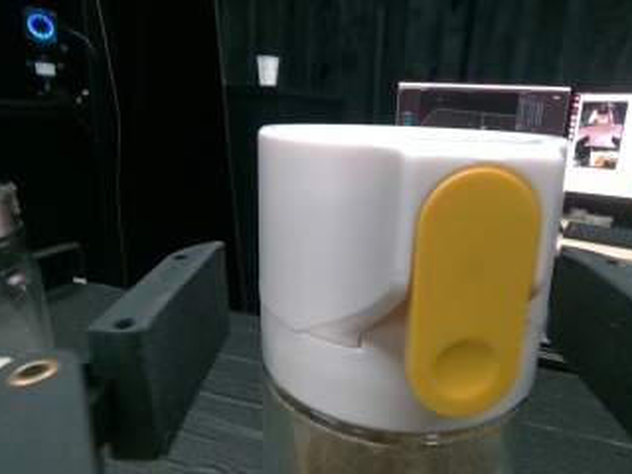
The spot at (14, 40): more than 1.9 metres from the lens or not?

nope

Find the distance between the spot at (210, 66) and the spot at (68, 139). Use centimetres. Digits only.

49

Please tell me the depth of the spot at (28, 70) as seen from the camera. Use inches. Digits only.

48

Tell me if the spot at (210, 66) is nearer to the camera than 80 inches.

yep

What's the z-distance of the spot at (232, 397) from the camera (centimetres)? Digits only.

51

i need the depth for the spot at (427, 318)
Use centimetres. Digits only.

6

